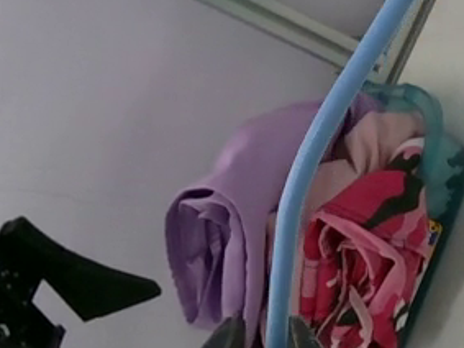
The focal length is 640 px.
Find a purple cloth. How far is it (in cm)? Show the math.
Position in the image: (218, 215)
Endpoints: (196, 323), (255, 118)
Size in pixels = √((255 - 196)² + (323 - 118)²) = 213 px
Physical size ≈ 18.8 cm
Distance from the camera = focal length × physical size / size in pixels = 640 × 18.8 / 213 = 56.5 cm
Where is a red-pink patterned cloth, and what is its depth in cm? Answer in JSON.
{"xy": [364, 248], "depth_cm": 51.2}
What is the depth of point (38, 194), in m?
0.765
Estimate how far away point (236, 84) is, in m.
0.793
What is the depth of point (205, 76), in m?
0.776
